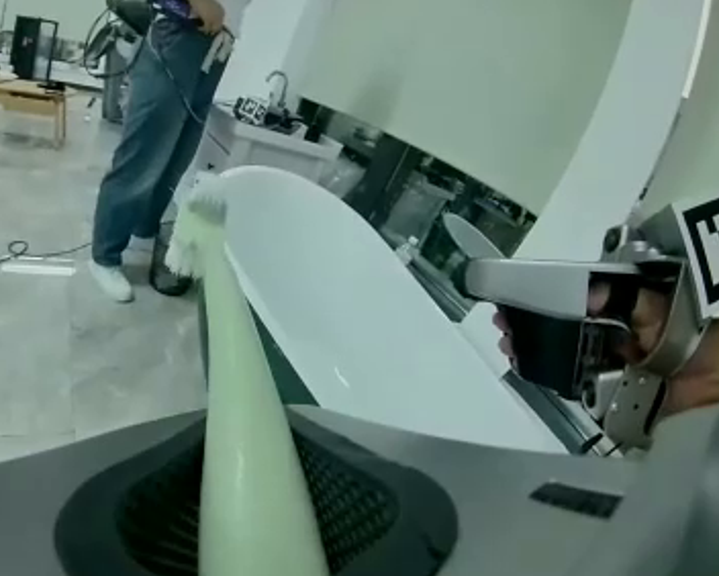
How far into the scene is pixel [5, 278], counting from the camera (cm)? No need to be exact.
about 68 centimeters
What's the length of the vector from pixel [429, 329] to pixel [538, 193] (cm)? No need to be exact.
about 58 centimeters
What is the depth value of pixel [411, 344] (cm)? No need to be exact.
about 105 centimeters
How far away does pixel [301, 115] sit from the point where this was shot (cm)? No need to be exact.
about 182 centimeters
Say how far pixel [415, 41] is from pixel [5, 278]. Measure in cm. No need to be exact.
about 202 centimeters
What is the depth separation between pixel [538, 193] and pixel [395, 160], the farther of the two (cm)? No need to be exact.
about 48 centimeters
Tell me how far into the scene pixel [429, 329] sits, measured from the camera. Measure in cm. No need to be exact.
about 103 centimeters
